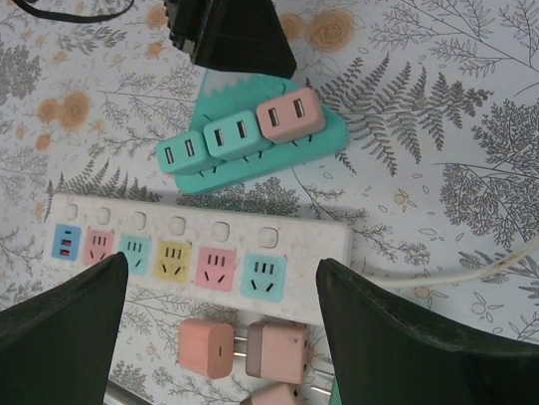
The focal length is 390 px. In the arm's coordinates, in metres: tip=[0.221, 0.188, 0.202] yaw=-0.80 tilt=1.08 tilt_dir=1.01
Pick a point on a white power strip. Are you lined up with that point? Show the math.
White power strip: pixel (303, 239)
Where the gripper would land if lowered straight down: (320, 272)
Error right in the image: about -0.005 m
Error up in the image: about 0.025 m
Image right, in the arm's axes = (cos(yaw), sin(yaw)) = (cos(-0.80), sin(-0.80)) = (0.697, -0.717)
Image up, in the arm's axes = (-sin(yaw), cos(yaw)) = (0.717, 0.697)
Move = error right * image right + error up * image up = -0.005 * (0.697, -0.717) + 0.025 * (0.717, 0.697) = (0.014, 0.021) m
New position = tip + move = (0.221, 0.188) + (0.014, 0.021) = (0.235, 0.209) m
Distance to move = sqrt(0.014^2 + 0.021^2) = 0.025 m
Lined up (within 0.02 m)? 0.025 >= 0.02, so no
